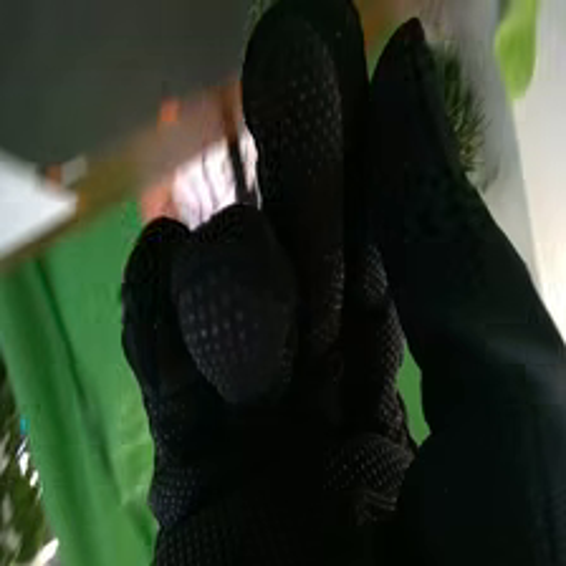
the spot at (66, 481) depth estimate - 113.1 cm
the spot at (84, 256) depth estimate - 115.0 cm
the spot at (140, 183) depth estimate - 36.7 cm
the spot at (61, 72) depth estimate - 17.7 cm
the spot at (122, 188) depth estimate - 34.9 cm
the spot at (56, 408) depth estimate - 113.3 cm
